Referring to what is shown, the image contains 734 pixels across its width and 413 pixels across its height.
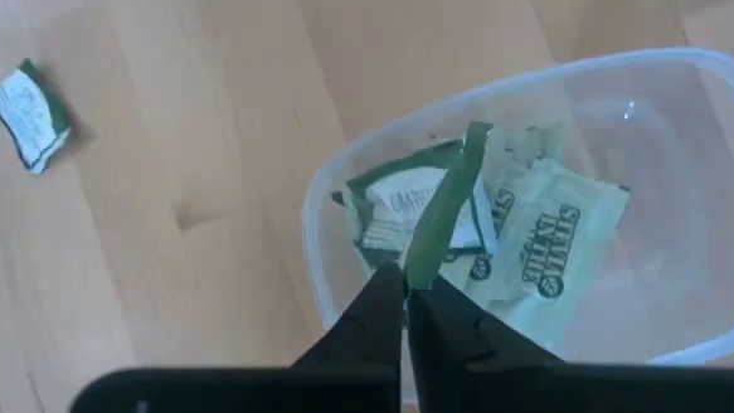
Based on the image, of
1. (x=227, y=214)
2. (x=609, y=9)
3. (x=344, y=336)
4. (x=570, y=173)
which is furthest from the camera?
(x=227, y=214)

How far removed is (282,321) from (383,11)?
5.93 inches

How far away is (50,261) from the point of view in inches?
8.62

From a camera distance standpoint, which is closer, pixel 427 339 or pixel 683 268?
pixel 427 339

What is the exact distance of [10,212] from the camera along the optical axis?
0.732 ft

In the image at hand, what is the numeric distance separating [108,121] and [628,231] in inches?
9.89

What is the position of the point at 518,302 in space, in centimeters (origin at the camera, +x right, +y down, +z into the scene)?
(5.4, 3.4, 14.5)

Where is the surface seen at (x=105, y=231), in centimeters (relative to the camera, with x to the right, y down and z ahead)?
(-13.8, 1.3, 21.2)

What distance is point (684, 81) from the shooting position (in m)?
0.162

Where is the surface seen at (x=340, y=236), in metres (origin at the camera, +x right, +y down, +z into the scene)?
(-0.010, 0.011, 0.154)

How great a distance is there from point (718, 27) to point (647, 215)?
0.077m

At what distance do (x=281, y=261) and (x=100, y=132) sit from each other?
0.393ft

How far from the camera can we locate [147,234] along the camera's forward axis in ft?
0.682

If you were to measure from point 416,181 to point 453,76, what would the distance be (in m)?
0.060

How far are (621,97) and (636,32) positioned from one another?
0.027 meters

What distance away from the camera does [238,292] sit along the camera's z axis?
19.9cm

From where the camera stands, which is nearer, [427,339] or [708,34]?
[427,339]

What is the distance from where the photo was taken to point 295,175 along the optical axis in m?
0.193

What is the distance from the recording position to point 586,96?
0.552ft

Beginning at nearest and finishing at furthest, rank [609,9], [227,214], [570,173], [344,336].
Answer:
1. [344,336]
2. [570,173]
3. [609,9]
4. [227,214]

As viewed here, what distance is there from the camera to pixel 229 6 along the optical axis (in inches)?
7.78

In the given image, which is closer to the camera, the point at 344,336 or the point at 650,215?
the point at 344,336

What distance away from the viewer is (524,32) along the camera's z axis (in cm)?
17.3
